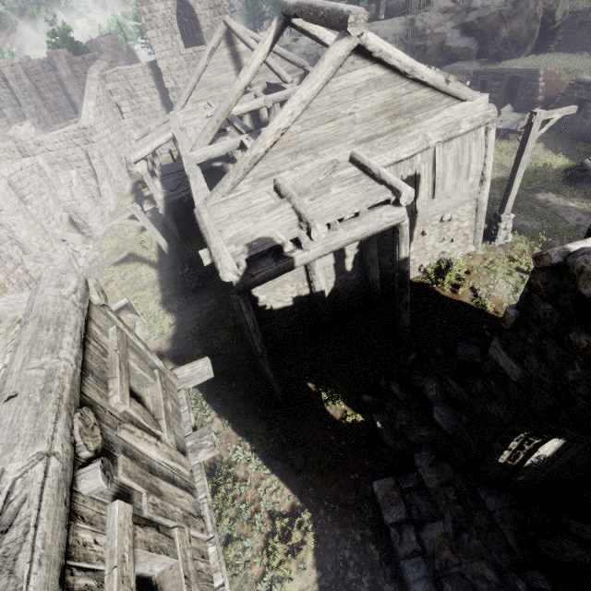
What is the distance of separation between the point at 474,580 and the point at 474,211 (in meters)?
10.8

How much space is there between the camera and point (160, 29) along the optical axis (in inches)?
839

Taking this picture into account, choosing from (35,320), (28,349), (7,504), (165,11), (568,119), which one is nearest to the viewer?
(7,504)

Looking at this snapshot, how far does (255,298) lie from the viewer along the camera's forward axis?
982cm

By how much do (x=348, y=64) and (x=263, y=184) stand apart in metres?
3.30

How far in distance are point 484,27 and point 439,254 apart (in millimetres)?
25397

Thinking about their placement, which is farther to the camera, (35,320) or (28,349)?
(35,320)

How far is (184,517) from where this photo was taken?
3555 mm

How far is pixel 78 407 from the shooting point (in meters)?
2.60

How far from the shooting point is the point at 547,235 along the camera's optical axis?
12.1m

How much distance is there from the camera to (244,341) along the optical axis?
12.2 meters

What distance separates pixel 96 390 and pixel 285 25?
38.7 ft

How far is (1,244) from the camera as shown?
63.6ft

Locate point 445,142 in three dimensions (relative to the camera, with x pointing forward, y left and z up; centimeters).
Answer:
(908, -461, 470)

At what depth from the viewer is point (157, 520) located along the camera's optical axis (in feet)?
10.1

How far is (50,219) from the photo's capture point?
2295 cm

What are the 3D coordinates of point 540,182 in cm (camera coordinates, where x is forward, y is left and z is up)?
(1484, -1232, 568)

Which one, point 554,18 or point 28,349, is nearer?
point 28,349

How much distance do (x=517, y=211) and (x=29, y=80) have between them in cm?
4049

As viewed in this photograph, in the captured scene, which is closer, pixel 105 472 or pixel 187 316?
pixel 105 472

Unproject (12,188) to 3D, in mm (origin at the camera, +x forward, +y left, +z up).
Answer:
(20312, 19456, 7332)

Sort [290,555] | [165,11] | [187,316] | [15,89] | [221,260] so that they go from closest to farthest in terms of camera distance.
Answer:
[221,260] → [290,555] → [187,316] → [165,11] → [15,89]

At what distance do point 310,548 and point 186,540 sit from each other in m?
5.43
